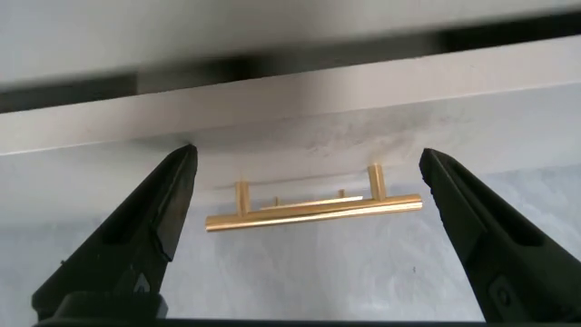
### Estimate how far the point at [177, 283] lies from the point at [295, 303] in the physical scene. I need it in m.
0.263 m

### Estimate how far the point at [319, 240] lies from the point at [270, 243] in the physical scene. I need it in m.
0.103 m

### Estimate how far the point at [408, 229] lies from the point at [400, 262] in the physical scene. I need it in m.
0.070 m

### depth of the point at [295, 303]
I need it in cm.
60.8 cm

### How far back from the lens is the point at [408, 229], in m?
0.610 m

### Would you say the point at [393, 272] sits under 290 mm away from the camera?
No

